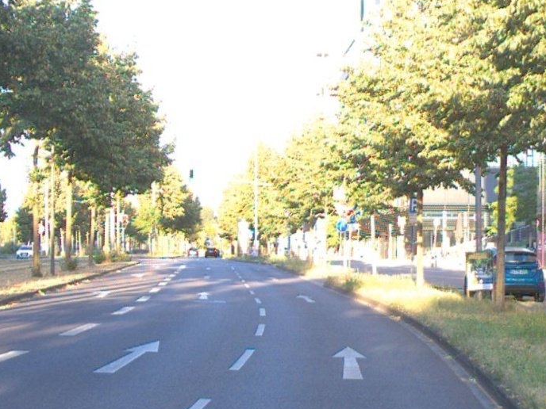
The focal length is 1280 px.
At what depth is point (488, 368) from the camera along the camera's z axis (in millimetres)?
14861

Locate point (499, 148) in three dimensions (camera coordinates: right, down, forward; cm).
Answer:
(480, -113, 2704)

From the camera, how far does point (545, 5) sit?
1473cm

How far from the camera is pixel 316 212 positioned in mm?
74794

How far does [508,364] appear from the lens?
14.5 metres

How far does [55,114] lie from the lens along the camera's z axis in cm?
3514

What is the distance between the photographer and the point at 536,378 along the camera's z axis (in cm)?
1288

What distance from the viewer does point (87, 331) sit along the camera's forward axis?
21.9 metres

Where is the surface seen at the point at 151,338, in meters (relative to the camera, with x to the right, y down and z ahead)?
(-1.93, 2.04, 20.37)

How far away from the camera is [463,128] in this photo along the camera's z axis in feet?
80.4

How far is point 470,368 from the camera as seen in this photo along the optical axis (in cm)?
1654
